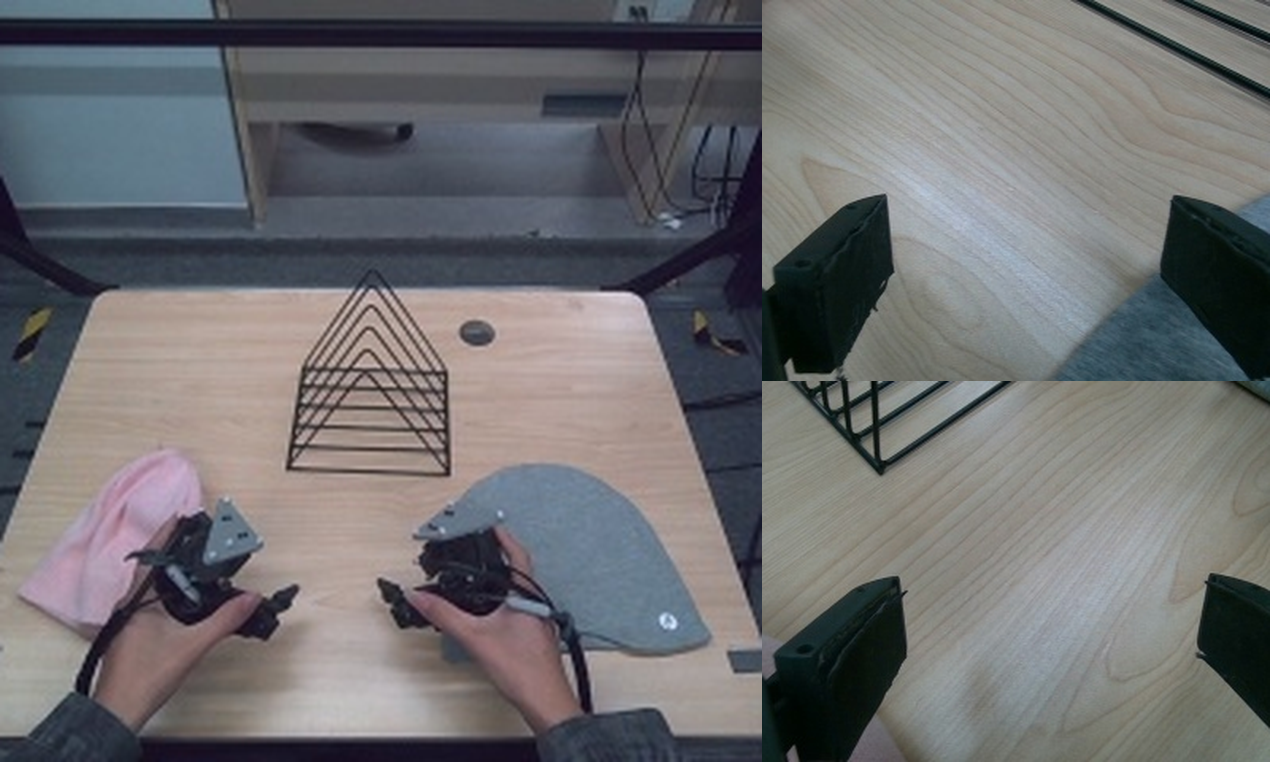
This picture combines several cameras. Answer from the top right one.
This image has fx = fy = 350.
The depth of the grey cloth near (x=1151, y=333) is 10.7 cm.
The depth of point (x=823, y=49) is 17.4 cm.
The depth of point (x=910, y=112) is 15.4 cm.
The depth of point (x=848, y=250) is 6.7 cm.
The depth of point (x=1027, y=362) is 10.8 cm.
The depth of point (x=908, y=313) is 11.4 cm.
